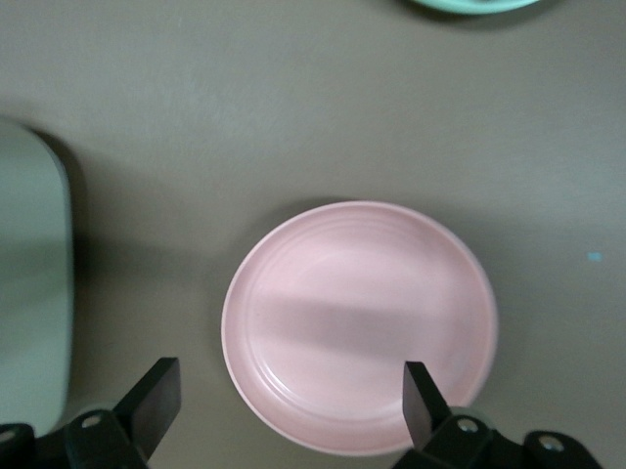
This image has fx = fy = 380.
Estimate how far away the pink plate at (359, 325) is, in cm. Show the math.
Actual span ≈ 20.3 cm
Edge pixels: (248, 405), (467, 248)
Span in the image = sqrt((467 - 248)^2 + (405 - 248)^2) = 269 px
Depth = focal length * actual span / span in the image = 380 * 20.3 / 269 = 28.7 cm
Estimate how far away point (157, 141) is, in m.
0.273
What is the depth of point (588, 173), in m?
0.274
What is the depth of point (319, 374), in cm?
30.6
